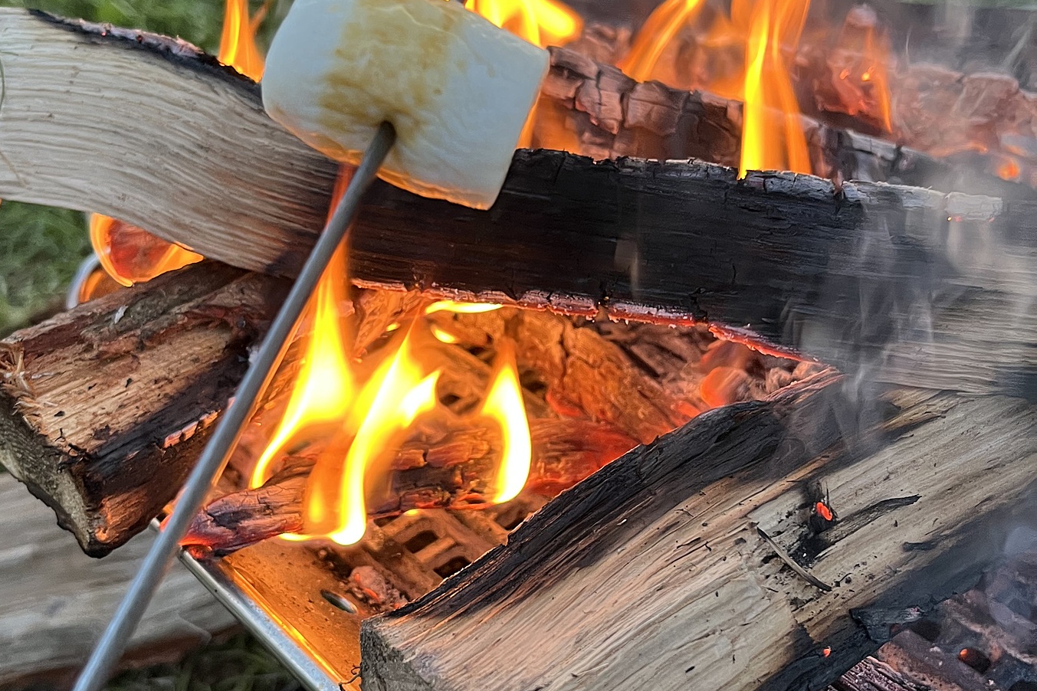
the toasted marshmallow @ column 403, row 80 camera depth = 23.6 centimeters
